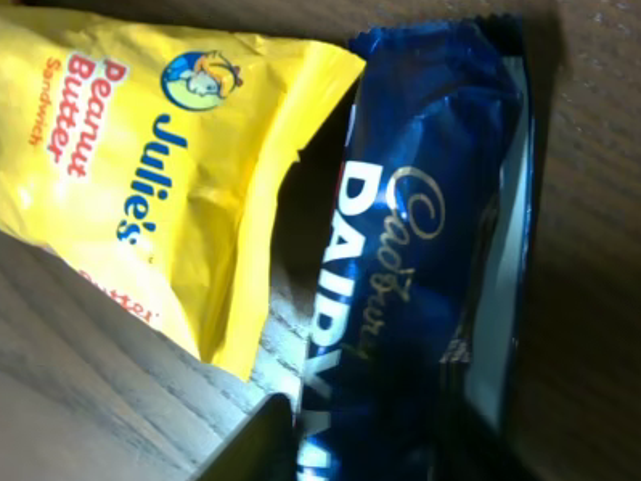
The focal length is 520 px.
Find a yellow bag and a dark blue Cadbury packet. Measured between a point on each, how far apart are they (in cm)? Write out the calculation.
Yellow bag: at (108, 134), depth: about 9.5 cm
Dark blue Cadbury packet: at (437, 106), depth: about 7.8 cm
Gap across the image: about 5.8 cm
Depth gap = 9.5 - 7.8 = 1.7 cm
Distance = sqrt(gap across the image^2 + depth gap^2) = sqrt(5.8^2 + 1.7^2) = 6.0 cm
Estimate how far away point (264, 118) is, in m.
0.099
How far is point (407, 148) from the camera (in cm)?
7.7
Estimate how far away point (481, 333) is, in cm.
9.8
